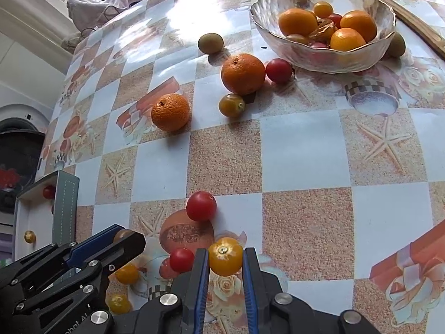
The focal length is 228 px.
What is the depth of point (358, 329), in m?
0.056
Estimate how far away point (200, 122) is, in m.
0.204
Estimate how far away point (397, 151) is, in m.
0.132
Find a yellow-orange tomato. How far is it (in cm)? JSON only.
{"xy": [225, 256], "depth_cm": 11.6}
